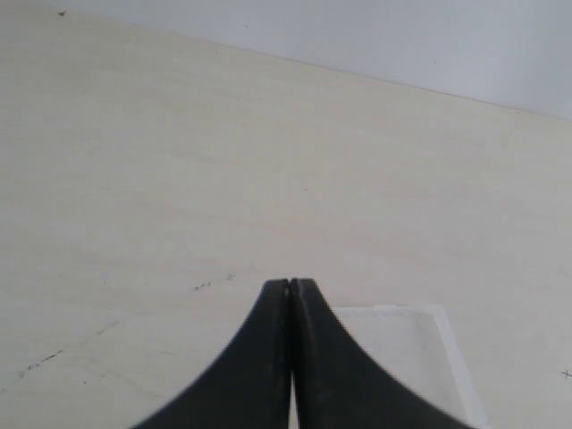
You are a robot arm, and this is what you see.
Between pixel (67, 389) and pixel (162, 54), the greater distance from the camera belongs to pixel (162, 54).
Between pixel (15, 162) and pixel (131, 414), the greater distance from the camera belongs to pixel (15, 162).
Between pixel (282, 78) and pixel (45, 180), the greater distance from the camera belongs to pixel (282, 78).
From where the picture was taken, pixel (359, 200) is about 463 mm away.
